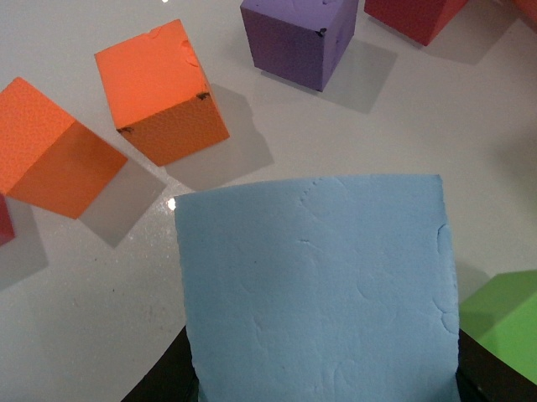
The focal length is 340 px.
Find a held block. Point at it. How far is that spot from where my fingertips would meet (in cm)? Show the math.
Where the fingertips would meet: at (297, 276), depth ≈ 10.2 cm
Held block: at (319, 284), depth ≈ 6.6 cm
Ahead = object depth − fingertip depth = 6.6 − 10.2 = -3.6 cm
Right of the fingertips ≈ 0.1 cm
Down from the fingertips ≈ -0.6 cm
Distance = √(ahead² + right² + down²) = √((-3.6)² + 0.1² + (-0.6)²) = 3.7 cm
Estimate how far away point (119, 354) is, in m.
0.218
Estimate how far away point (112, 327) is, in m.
0.223
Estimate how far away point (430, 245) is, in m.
0.068
